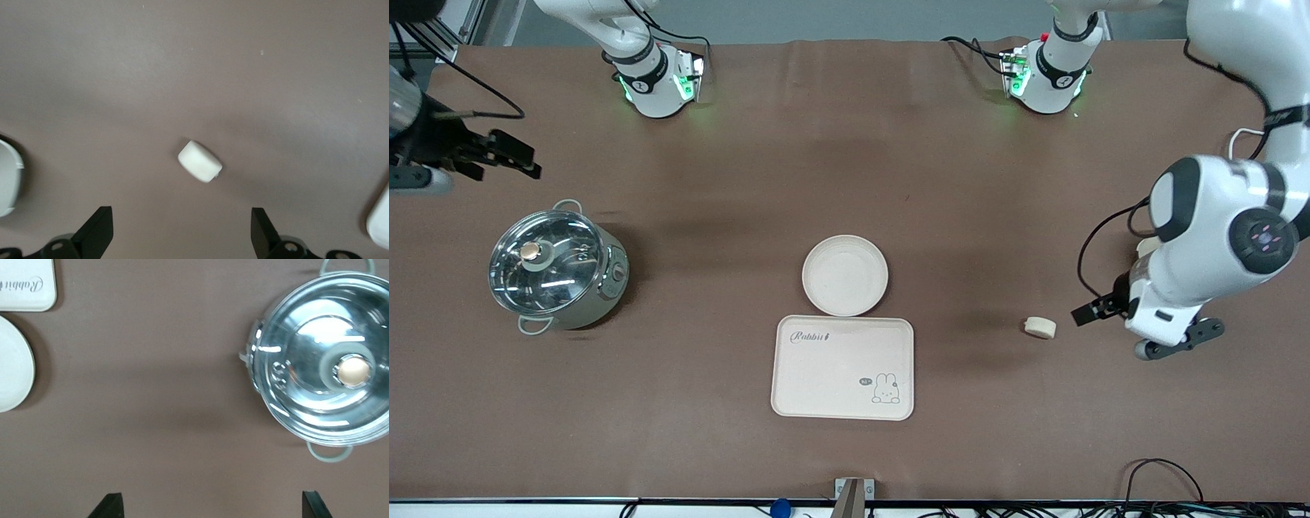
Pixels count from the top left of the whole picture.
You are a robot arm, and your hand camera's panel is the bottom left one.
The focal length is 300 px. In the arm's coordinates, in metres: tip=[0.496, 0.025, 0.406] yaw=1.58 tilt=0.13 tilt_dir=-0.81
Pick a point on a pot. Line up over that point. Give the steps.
Pot: pixel (342, 377)
Going straight down, the gripper lands at: (246, 374)
Offset right in the image ≈ 0.126 m
Offset up in the image ≈ 0.025 m
Image right, in the arm's axes = (cos(yaw), sin(yaw)) = (cos(1.58), sin(1.58)) = (-0.009, 1.000)
Image up, in the arm's axes = (-sin(yaw), cos(yaw)) = (-1.000, -0.009)
Move = offset right * image right + offset up * image up = 0.126 * (-0.009, 1.000) + 0.025 * (-1.000, -0.009) = (-0.026, 0.126) m
New position = tip + move = (0.496, 0.025) + (-0.026, 0.126) = (0.470, 0.151) m
Distance to move = sqrt((-0.026)^2 + 0.126^2) = 0.129 m
Already lined up (within 0.02 m)? 0.129 >= 0.02, so no
